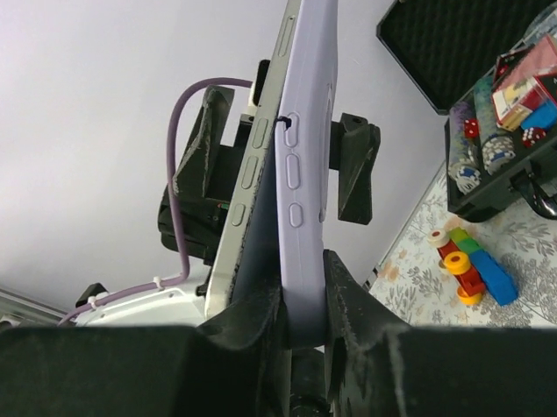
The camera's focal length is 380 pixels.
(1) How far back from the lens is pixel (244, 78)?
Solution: about 69.4 cm
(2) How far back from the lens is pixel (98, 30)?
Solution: about 66.6 cm
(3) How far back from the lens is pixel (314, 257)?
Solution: about 10.8 cm
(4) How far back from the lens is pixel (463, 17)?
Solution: about 55.8 cm
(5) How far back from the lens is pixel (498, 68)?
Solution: about 49.0 cm
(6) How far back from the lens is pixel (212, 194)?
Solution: about 26.0 cm
